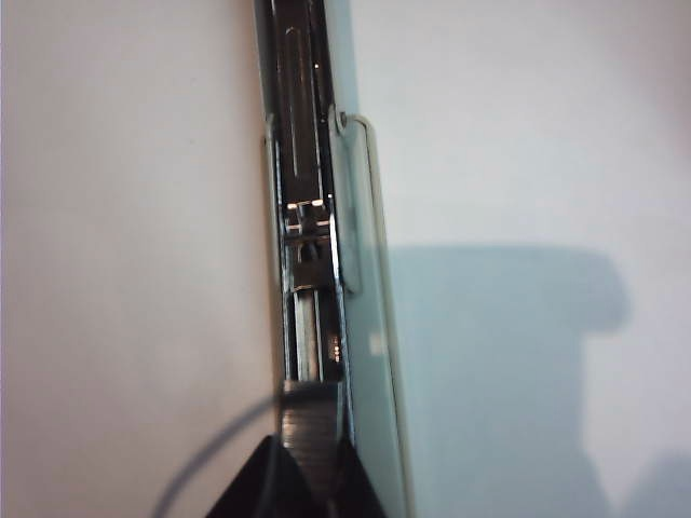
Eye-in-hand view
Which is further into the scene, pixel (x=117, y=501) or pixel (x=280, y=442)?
pixel (x=117, y=501)
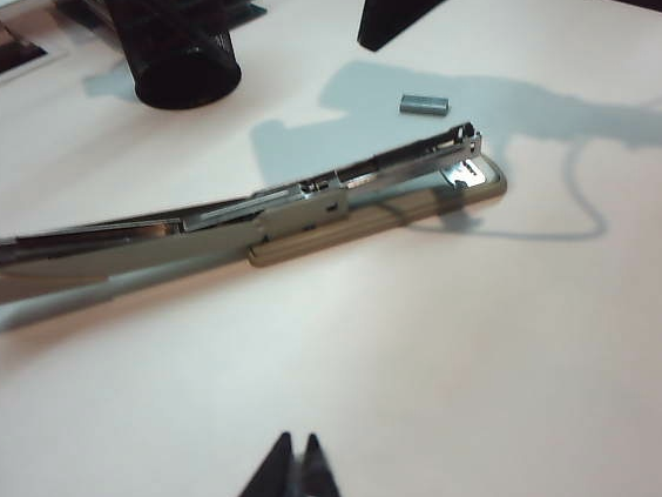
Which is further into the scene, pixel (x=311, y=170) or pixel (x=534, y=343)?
pixel (x=311, y=170)
